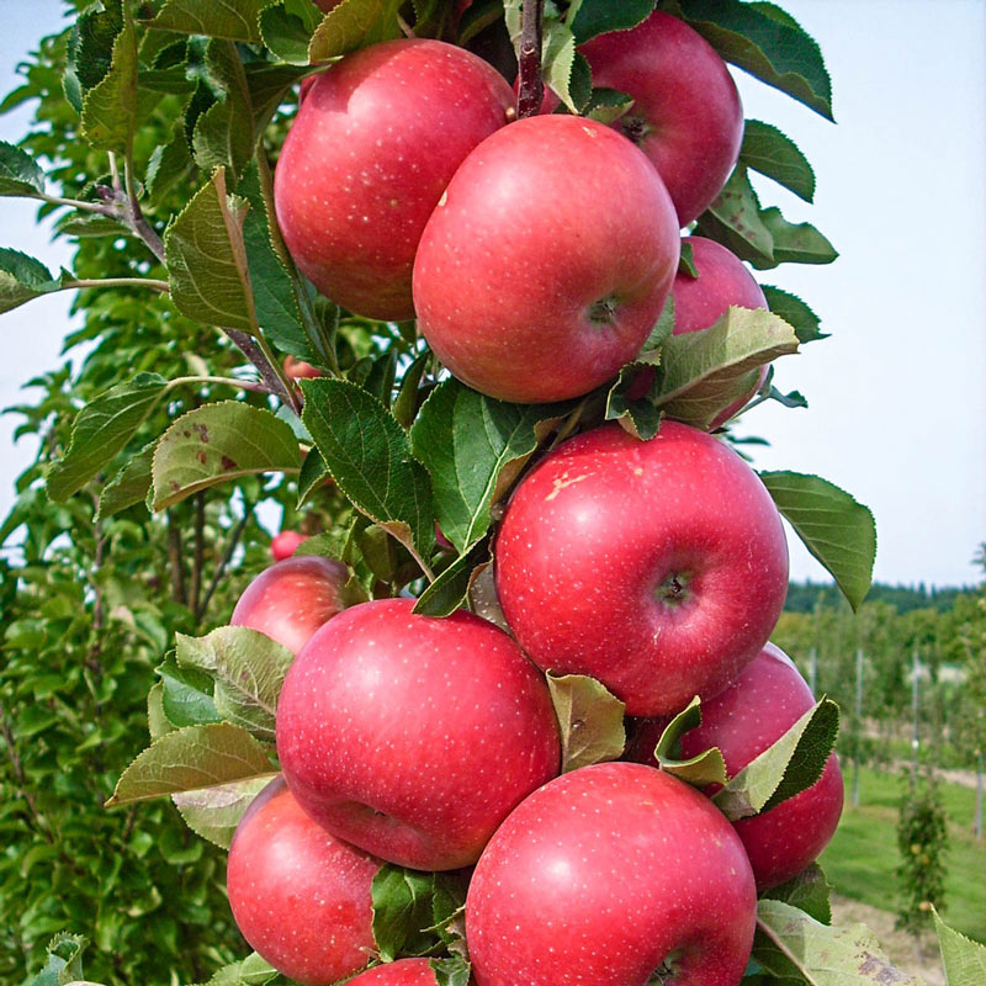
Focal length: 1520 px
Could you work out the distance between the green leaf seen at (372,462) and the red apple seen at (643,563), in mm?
The green leaf seen at (372,462) and the red apple seen at (643,563) sit about 83 mm from each other.

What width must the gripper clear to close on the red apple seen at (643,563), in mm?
The breadth of the red apple seen at (643,563) is about 78 mm.

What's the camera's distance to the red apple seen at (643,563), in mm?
The camera is separated from the red apple seen at (643,563) by 402 mm.

